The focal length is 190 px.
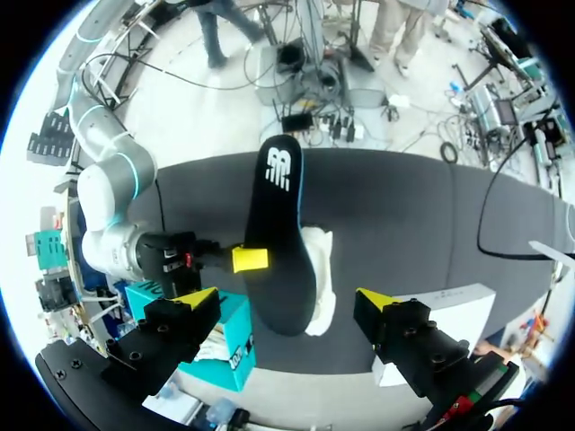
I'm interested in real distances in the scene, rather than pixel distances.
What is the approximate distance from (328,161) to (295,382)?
2.440 feet

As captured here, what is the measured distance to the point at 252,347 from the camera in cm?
49.9

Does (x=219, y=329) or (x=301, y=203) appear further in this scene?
(x=219, y=329)

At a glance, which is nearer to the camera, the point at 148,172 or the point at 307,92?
the point at 148,172

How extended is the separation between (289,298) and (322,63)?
1.19 metres

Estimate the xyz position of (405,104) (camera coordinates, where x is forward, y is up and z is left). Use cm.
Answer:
(105.5, 89.2, -90.5)

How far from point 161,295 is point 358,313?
21.57 inches

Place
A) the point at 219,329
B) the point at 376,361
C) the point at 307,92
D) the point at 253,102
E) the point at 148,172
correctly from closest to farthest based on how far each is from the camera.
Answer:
the point at 148,172 < the point at 376,361 < the point at 219,329 < the point at 307,92 < the point at 253,102

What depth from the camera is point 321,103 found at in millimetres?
1041

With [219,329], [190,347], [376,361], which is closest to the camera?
[190,347]

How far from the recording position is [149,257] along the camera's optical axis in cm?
18.7

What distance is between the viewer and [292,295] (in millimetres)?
214

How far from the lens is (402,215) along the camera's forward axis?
425 mm

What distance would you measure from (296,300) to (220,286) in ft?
1.27

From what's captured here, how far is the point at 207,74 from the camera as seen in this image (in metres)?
1.34

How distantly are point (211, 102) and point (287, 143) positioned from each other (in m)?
1.58

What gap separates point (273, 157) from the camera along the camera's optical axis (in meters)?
0.23

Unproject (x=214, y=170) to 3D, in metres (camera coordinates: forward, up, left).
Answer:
(0.511, 0.146, 0.216)

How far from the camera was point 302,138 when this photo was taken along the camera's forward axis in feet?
3.60

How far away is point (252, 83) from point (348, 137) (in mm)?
942

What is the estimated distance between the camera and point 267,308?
220 mm

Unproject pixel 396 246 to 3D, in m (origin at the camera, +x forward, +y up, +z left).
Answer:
(0.430, -0.068, -0.279)

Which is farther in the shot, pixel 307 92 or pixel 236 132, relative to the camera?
pixel 236 132
